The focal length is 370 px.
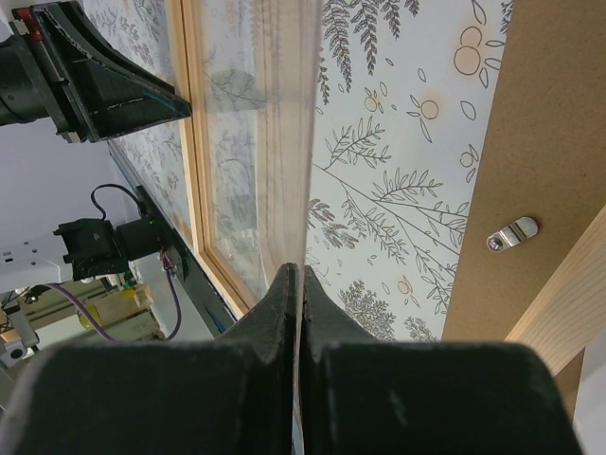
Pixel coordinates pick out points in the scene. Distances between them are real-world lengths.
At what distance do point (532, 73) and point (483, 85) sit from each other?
1.8 centimetres

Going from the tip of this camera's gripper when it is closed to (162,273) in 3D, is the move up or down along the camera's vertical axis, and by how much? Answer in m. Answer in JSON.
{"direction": "down", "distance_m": 0.072}

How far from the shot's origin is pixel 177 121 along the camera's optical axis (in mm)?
412

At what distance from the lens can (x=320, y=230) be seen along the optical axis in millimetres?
254

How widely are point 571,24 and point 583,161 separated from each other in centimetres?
4.1

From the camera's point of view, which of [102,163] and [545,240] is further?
[102,163]

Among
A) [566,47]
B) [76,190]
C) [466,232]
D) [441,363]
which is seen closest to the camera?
[441,363]

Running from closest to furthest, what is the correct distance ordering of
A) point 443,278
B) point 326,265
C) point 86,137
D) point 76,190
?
point 443,278
point 326,265
point 86,137
point 76,190

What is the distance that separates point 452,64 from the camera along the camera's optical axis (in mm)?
143

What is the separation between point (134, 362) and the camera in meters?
0.033

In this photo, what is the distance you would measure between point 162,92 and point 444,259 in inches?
10.41

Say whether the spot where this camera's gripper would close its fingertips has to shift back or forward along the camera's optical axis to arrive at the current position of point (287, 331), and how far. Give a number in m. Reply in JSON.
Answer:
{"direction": "back", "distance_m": 0.066}

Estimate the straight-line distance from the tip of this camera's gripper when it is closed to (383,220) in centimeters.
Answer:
7.4

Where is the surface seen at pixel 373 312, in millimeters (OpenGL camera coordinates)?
(46, -53, -236)

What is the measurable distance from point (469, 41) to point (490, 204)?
0.062 meters

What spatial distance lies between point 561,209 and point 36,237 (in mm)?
597

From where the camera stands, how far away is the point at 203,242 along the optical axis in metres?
0.438

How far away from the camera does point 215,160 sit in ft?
1.179

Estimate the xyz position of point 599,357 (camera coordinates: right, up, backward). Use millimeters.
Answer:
(106, -46, -131)

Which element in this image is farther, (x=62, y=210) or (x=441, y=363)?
(x=62, y=210)

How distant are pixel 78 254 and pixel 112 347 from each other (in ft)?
1.886

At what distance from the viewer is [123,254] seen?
1.892 feet

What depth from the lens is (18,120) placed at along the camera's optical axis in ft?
0.993

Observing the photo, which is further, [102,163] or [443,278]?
[102,163]

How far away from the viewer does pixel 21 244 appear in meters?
0.495

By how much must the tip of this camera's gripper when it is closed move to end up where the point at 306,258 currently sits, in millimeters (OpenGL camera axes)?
(6, -5, -131)

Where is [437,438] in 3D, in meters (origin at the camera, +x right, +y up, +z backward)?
(0.011, -0.017, -0.029)
